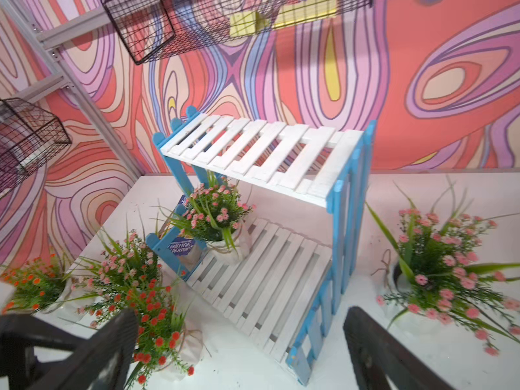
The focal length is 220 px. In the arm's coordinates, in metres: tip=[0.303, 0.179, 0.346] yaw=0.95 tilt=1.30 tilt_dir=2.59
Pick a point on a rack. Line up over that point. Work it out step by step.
Rack: pixel (259, 148)
Where the gripper would land: below the picture
Gap right in the picture ≈ 0.007 m
Gap up in the picture ≈ 0.209 m
Picture right, in the arm's axes = (cos(yaw), sin(yaw)) = (cos(0.95), sin(0.95)) = (0.582, 0.813)
Picture up, in the arm's axes = (-sin(yaw), cos(yaw)) = (-0.813, 0.582)
Move = gap right × picture right + gap up × picture up = 0.007 × (0.582, 0.813) + 0.209 × (-0.813, 0.582) = (-0.166, 0.127) m
New position = tip + move = (0.303, 0.179) + (-0.166, 0.127) = (0.137, 0.306) m
Length of the move = √((-0.166)² + 0.127²) = 0.209 m
Lined up to begin with (within 0.02 m)? 0.209 ≥ 0.02, so no
